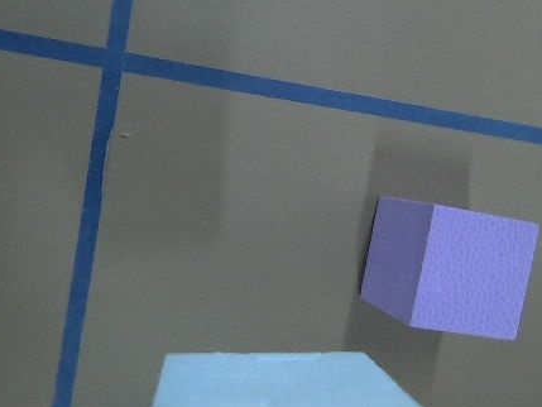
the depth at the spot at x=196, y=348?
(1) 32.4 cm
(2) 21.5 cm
1
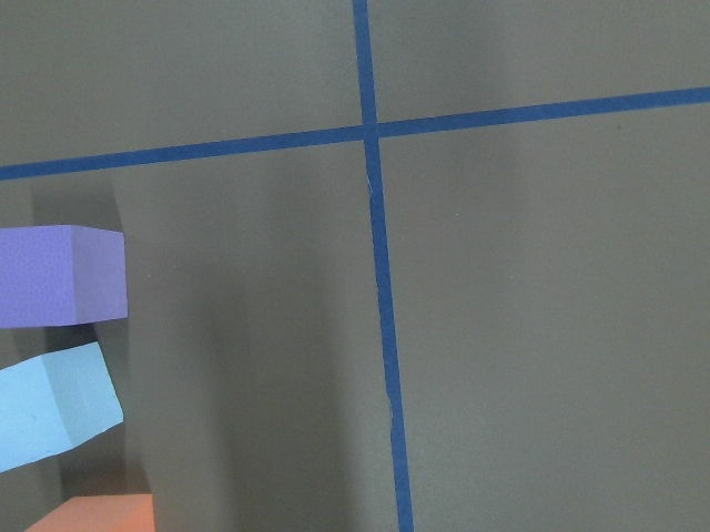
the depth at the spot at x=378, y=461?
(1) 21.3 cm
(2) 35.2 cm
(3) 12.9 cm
2
